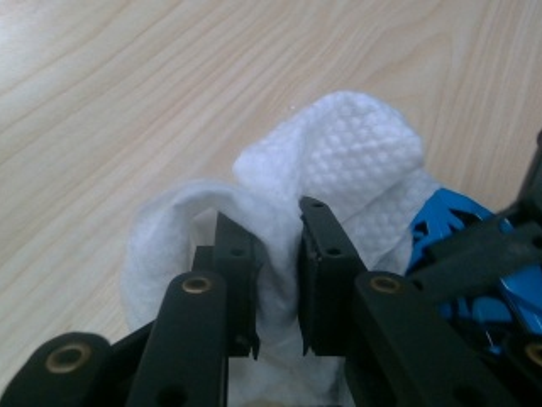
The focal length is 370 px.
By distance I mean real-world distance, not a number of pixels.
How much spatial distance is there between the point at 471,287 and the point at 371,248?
0.033 meters

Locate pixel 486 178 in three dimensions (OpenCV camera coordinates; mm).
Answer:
(95, -11, 172)

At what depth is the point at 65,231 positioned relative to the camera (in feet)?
0.378

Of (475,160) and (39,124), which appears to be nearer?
(39,124)

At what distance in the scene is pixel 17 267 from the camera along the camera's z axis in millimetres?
107

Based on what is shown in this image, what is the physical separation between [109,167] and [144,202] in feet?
0.065

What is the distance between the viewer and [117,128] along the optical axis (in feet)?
0.445

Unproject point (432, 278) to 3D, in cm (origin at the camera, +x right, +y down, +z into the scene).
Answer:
(3.3, 1.6, 7.9)

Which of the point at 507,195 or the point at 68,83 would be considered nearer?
the point at 68,83

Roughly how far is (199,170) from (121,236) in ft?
0.123

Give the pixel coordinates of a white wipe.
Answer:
(351, 160)

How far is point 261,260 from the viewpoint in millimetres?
88

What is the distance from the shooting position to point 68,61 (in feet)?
0.467

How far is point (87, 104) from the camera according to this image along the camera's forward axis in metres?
0.137

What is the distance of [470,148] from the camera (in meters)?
0.177

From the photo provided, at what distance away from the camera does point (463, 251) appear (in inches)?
3.18

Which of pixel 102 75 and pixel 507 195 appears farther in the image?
pixel 507 195

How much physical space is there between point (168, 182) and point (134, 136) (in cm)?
2.3
